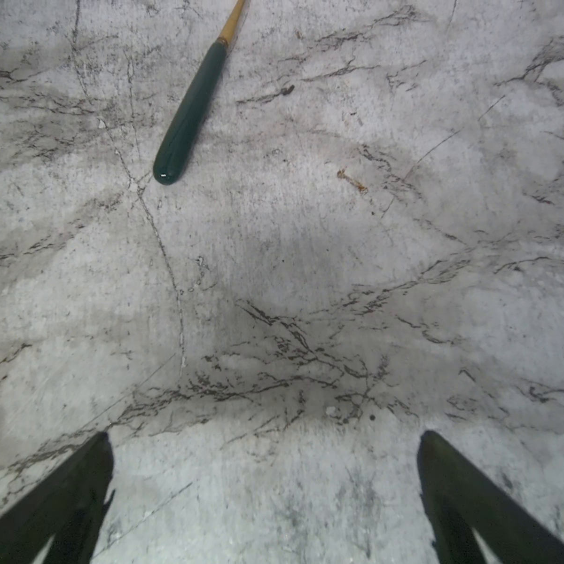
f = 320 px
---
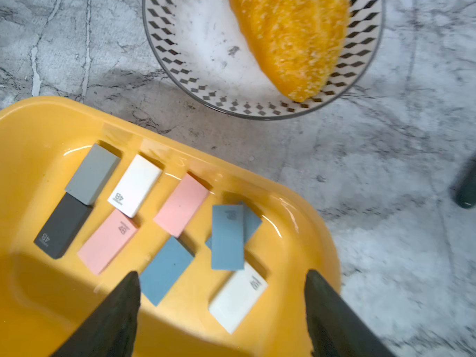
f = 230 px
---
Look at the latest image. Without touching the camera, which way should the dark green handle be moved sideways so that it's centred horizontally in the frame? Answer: Left
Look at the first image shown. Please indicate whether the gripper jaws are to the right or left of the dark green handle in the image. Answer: Right
